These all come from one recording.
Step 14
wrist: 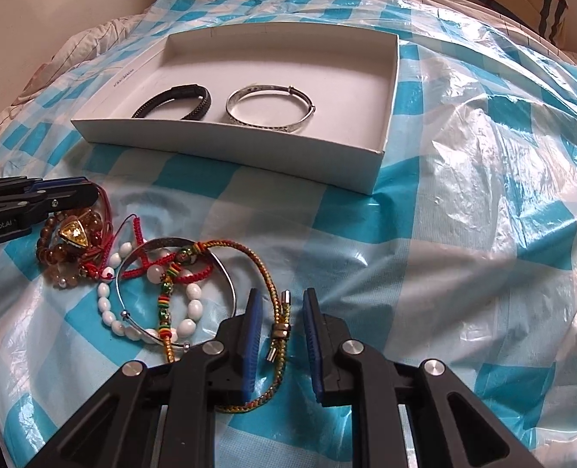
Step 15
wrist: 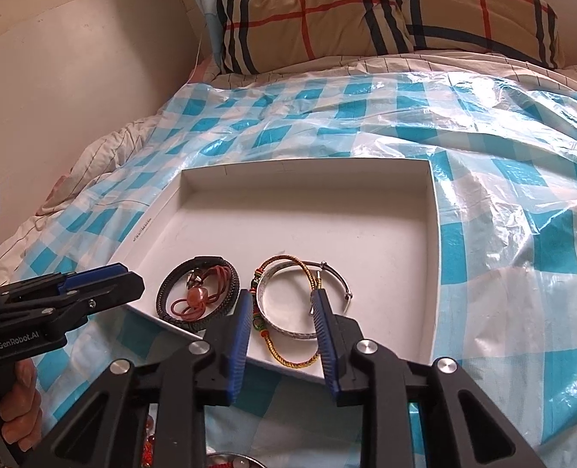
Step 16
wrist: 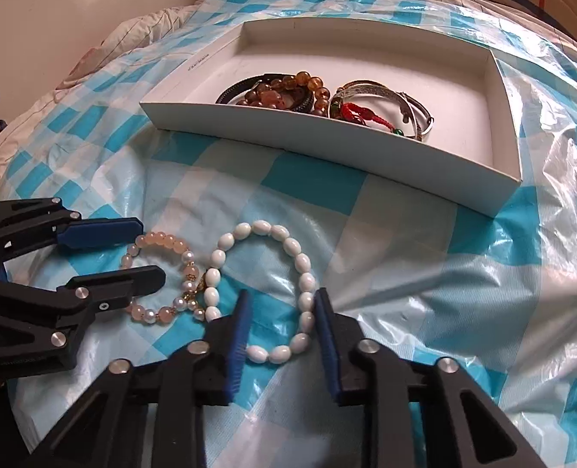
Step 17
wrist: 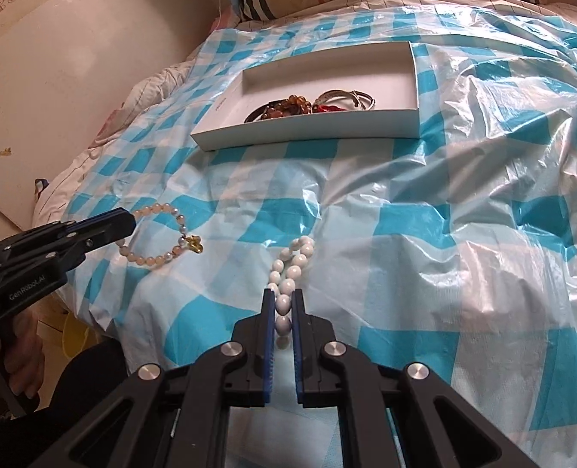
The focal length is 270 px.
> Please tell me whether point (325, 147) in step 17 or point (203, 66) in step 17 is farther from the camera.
Point (203, 66) in step 17
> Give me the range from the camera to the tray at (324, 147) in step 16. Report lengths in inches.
Roughly 5.8 inches
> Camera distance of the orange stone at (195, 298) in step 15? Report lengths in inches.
Roughly 7.7 inches
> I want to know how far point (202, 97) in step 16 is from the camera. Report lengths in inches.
Roughly 9.1 inches
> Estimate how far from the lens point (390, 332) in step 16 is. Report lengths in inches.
Roughly 4.1 inches
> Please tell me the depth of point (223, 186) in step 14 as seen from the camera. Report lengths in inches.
Roughly 6.2 inches
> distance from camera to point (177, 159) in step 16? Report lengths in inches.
Roughly 7.3 inches
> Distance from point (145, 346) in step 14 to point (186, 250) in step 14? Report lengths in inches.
Roughly 2.2 inches
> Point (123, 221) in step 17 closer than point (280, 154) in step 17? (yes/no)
Yes
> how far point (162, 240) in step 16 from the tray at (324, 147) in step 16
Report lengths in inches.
Roughly 4.4 inches
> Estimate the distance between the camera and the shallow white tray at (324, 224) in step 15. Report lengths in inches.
Roughly 9.1 inches
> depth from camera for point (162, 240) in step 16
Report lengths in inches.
Roughly 5.8 inches
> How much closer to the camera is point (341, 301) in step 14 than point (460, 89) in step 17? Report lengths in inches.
3.3 inches
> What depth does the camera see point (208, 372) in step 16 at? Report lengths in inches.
Roughly 2.8 inches
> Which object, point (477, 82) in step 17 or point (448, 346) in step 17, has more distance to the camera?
Point (477, 82) in step 17
